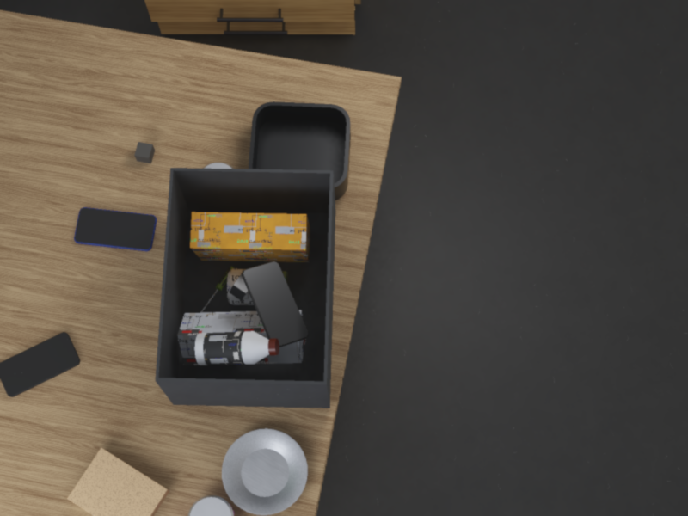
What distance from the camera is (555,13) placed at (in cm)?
330.2

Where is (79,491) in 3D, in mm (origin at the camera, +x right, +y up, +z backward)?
(-490, -433, -2311)

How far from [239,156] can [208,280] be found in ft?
0.890

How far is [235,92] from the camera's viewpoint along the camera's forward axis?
258.4 cm

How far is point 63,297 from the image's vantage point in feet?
8.054

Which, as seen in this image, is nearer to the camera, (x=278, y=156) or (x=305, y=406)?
(x=305, y=406)

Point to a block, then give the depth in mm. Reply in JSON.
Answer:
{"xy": [239, 288], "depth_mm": 2338}

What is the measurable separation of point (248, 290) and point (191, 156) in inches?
16.20

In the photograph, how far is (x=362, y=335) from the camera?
119.82 inches

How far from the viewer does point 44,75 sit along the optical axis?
2.603 metres

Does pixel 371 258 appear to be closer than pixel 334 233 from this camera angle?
No

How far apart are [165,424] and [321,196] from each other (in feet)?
1.731

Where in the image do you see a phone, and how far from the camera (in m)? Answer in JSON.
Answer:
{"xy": [274, 304], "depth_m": 2.262}

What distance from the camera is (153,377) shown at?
7.887 ft

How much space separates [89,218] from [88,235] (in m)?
0.035

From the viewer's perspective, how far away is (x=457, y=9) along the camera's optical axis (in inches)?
130.30

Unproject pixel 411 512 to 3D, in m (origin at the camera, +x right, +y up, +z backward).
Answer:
(0.158, -0.595, -2.912)

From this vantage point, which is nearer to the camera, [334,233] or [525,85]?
[334,233]

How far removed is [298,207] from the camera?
247.1 centimetres
